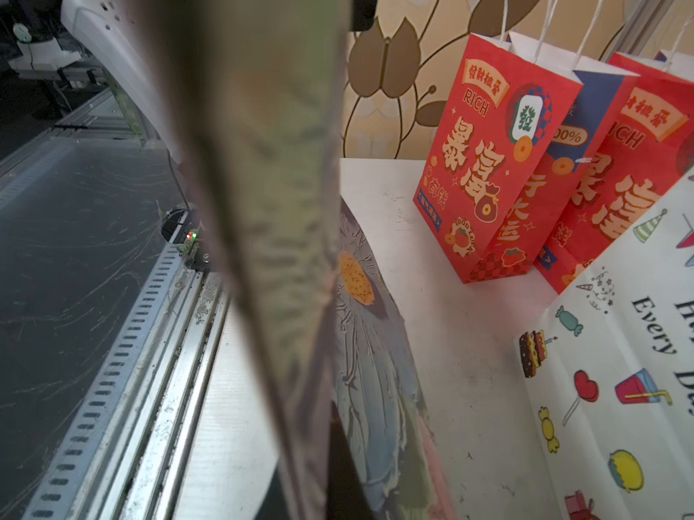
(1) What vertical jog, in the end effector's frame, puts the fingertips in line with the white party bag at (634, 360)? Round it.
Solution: 7 cm down
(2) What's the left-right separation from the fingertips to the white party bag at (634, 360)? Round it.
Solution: 23 cm to the right
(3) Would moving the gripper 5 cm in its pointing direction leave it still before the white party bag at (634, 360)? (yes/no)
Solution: yes
